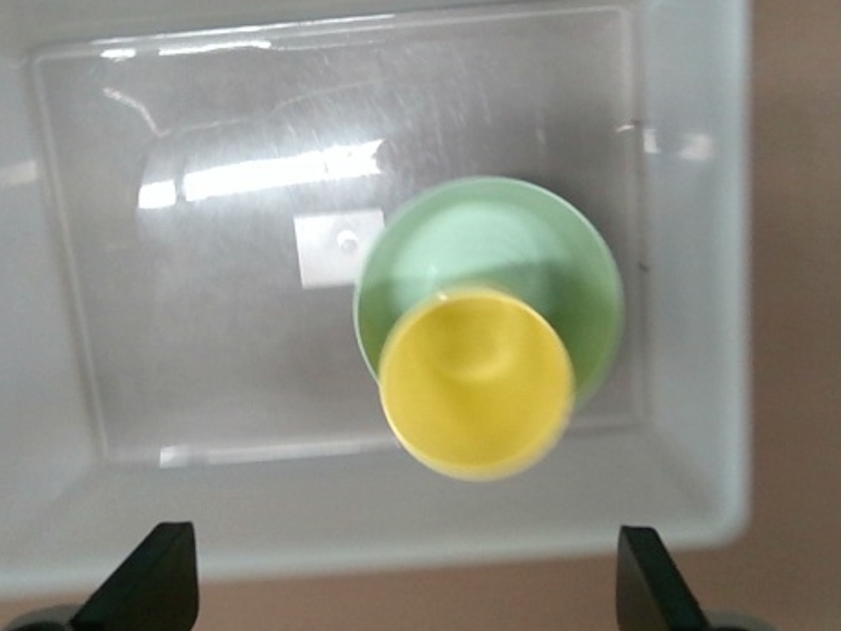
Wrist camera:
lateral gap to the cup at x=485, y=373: Right: 1.0 in.
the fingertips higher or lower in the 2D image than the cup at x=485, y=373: Lower.
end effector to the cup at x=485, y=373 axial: 6.6 in.
